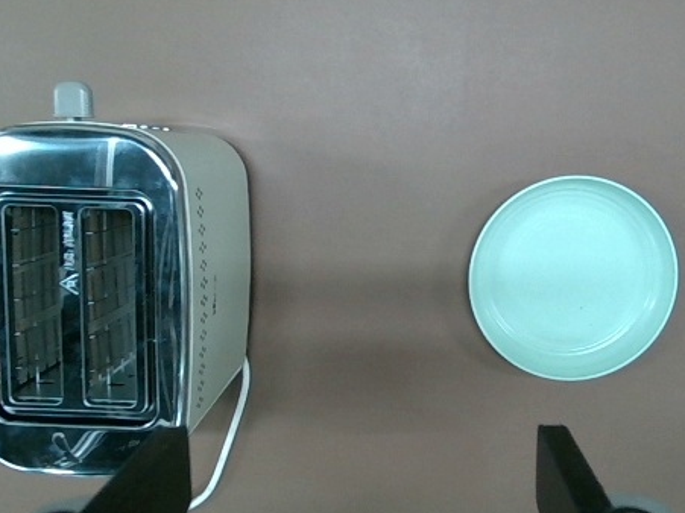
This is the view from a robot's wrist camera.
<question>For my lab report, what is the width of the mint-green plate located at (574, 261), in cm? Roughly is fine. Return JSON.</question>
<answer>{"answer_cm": 20}</answer>
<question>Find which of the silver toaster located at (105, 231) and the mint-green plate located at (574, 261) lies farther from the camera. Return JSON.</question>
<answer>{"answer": "mint-green plate"}</answer>
